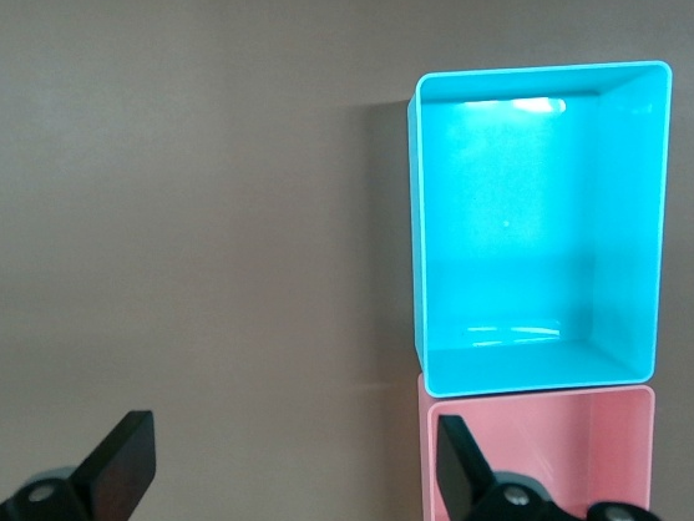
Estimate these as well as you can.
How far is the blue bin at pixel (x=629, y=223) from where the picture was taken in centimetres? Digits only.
51.7
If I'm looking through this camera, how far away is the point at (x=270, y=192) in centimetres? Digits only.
54.5
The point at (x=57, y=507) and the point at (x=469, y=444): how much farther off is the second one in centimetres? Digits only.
3.0
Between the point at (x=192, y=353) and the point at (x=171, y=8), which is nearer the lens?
point at (x=171, y=8)
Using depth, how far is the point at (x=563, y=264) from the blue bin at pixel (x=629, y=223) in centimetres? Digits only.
9.1
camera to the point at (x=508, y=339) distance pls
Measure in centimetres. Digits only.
60.1
